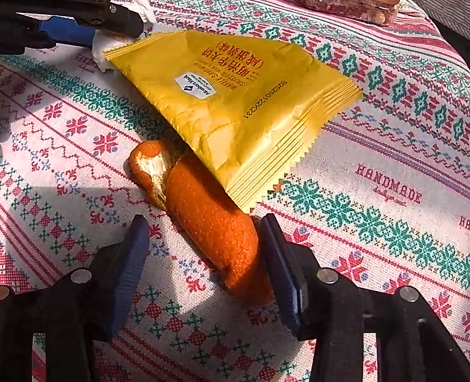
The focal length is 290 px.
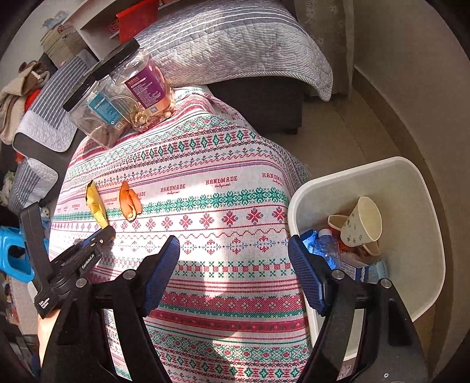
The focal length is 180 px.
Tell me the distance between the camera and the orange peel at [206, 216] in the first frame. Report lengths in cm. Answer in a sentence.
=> That's 11.0 cm.
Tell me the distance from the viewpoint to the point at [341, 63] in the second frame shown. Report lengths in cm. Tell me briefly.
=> 36.7 cm from the camera.
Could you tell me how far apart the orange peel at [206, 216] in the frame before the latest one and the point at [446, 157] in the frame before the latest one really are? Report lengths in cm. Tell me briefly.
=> ~14.5 cm
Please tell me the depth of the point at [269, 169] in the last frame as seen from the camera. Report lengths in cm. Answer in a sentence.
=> That's 22.0 cm.
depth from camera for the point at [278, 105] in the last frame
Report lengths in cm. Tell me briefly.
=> Estimated at 39.9 cm.
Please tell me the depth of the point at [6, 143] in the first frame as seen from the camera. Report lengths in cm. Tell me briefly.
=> Approximately 15.1 cm.
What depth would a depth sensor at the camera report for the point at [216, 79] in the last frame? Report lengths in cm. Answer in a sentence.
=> It's about 30.9 cm away.
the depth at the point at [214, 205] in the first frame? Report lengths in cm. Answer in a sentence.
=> I'd estimate 11.0 cm.
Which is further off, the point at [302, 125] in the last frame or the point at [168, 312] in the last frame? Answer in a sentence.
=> The point at [302, 125] in the last frame sits farther back.
